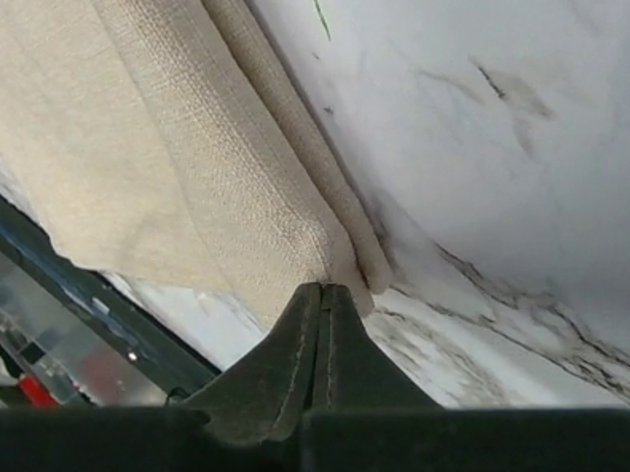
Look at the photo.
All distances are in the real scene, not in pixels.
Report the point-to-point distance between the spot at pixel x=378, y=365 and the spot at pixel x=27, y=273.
52.2 cm
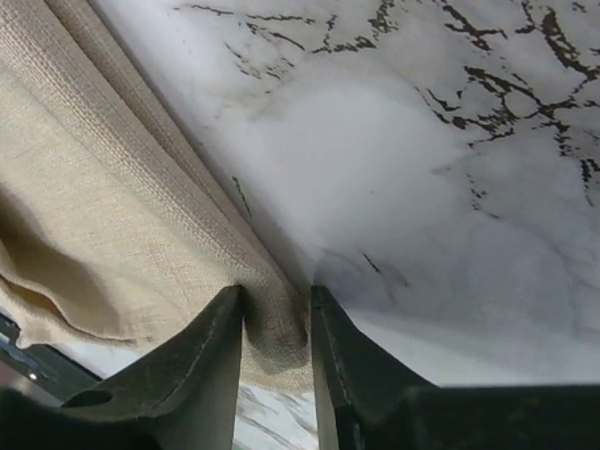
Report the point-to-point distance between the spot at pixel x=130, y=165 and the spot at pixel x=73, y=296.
10.4 cm
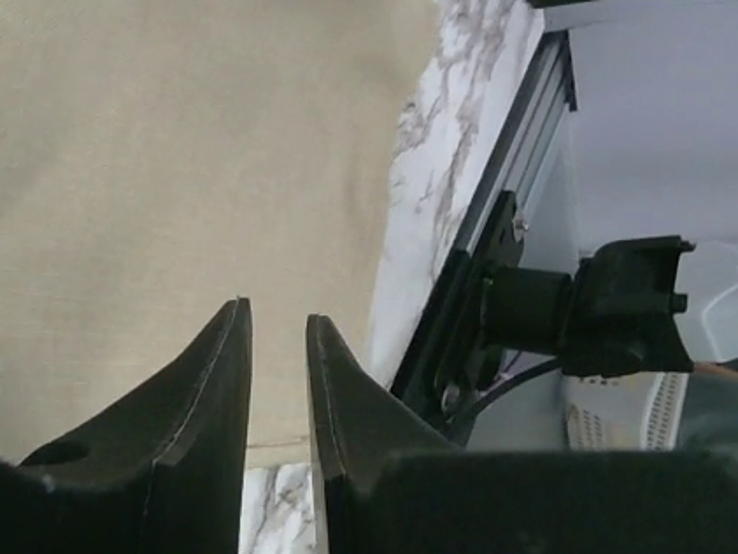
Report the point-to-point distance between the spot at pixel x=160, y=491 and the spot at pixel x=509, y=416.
62.8 cm
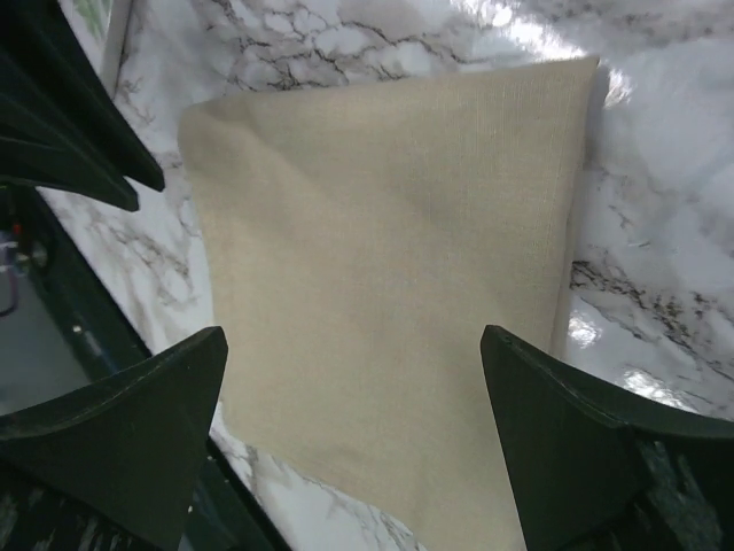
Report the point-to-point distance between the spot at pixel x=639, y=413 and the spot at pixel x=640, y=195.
12.8 cm
